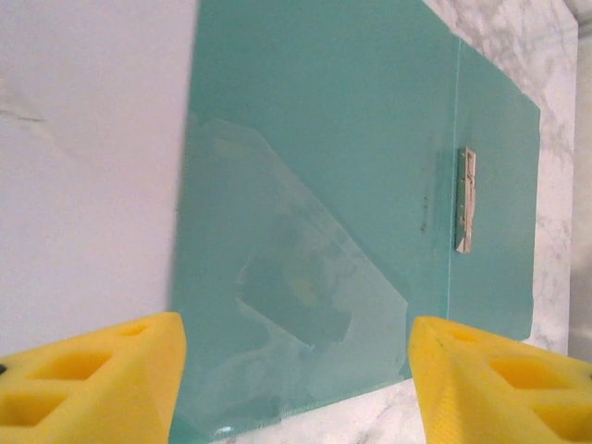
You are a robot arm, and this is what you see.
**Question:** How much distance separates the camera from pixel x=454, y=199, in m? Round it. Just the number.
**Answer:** 0.34

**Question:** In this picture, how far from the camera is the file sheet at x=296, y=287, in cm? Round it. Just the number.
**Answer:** 22

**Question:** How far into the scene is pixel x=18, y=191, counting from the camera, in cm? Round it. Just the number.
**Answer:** 13

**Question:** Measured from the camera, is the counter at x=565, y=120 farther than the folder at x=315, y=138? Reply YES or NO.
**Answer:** YES

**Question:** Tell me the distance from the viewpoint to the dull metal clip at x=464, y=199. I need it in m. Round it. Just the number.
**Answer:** 0.34

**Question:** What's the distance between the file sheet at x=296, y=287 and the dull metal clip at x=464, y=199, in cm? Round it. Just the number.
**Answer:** 21

